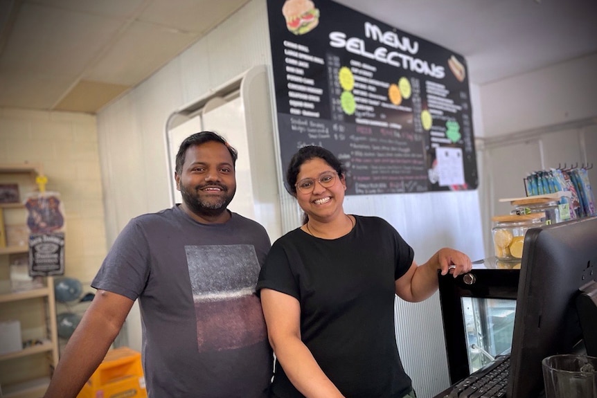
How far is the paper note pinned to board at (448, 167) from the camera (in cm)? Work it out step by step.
Edge pixels: (451, 147), (451, 187)
True span ≈ 28.9 cm
Apparent span = 187 - 147 = 40 px
Focal length ≈ 430 px
Depth = focal length · true span / apparent span = 430 · 28.9 / 40 = 310.7 cm
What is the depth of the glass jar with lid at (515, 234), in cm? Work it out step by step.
Edge pixels: (493, 222), (546, 222)
True span ≈ 17.8 cm
Apparent span = 546 - 493 = 53 px
Depth = focal length · true span / apparent span = 430 · 17.8 / 53 = 144.4 cm
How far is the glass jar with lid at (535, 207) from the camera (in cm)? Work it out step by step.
Edge pixels: (510, 202), (560, 216)
True span ≈ 20.0 cm
Apparent span = √((560 - 510)² + (216 - 202)²) = 52 px
Depth = focal length · true span / apparent span = 430 · 20.0 / 52 = 165.4 cm
